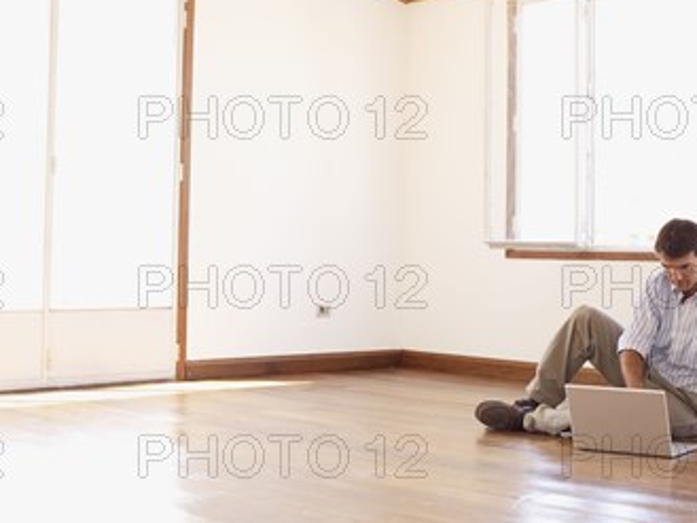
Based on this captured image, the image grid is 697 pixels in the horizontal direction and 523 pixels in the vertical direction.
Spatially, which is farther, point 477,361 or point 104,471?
point 477,361

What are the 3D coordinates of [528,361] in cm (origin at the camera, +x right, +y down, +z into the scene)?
(109, 60, 712)

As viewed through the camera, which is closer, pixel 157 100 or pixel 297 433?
pixel 297 433

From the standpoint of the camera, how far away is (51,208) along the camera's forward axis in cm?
629

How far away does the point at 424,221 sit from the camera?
7.89 m

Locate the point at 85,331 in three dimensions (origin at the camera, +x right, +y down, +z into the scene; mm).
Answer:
(-1446, 384, 6443)

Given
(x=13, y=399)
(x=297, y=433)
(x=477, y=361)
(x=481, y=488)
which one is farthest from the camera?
(x=477, y=361)

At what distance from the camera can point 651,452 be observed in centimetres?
416

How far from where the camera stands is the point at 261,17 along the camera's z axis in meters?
7.21

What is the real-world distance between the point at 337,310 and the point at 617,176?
2.03m

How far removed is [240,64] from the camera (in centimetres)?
710

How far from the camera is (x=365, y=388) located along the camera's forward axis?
655cm

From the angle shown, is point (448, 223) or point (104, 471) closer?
point (104, 471)

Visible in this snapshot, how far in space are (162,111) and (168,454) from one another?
10.0 feet

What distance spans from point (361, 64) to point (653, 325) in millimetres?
3912

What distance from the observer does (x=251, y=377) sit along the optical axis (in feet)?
23.2

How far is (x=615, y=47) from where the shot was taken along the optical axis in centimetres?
676

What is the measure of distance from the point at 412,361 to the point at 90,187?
2598mm

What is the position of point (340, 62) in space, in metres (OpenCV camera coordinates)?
(-0.06, -1.31, 7.65)

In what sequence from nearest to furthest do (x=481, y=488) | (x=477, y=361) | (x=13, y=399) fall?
1. (x=481, y=488)
2. (x=13, y=399)
3. (x=477, y=361)

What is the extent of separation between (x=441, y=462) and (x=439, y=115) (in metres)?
4.10

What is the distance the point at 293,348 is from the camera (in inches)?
290

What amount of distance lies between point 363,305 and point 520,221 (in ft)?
4.14
